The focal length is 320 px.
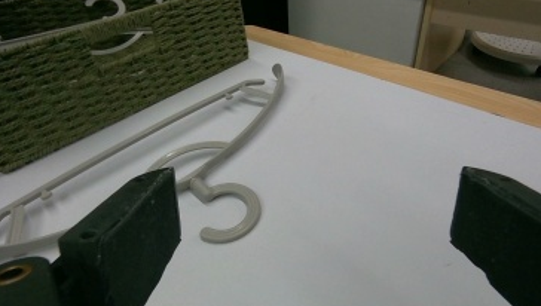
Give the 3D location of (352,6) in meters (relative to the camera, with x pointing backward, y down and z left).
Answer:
(-1.481, -0.673, -0.381)

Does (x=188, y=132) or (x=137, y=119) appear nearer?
(x=188, y=132)

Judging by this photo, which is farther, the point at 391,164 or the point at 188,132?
the point at 188,132

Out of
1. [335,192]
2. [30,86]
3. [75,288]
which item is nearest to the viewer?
[75,288]

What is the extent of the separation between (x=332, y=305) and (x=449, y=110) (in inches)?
11.20

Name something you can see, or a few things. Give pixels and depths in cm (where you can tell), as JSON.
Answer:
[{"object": "basket", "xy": [83, 80], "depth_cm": 39.3}, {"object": "loose hanger", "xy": [226, 153]}]

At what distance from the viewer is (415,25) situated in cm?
135.4

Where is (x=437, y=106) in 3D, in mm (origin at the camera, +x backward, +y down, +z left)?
(-392, -58, -208)

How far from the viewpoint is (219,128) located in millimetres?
404

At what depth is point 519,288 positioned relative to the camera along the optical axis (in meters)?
0.07

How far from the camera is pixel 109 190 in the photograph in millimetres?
339

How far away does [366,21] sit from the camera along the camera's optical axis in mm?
1477

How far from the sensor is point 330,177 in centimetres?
31.8

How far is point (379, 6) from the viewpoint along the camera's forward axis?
1.40m

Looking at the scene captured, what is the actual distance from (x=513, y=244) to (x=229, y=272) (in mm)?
214

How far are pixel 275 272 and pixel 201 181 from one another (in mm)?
119

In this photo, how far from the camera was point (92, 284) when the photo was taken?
62mm

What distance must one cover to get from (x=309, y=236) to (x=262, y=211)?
5.1 cm
